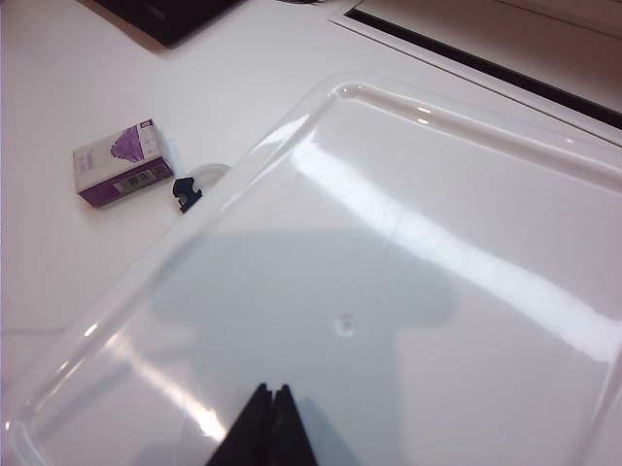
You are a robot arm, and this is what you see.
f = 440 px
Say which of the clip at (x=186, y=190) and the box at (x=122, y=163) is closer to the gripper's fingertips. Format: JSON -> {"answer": "clip"}
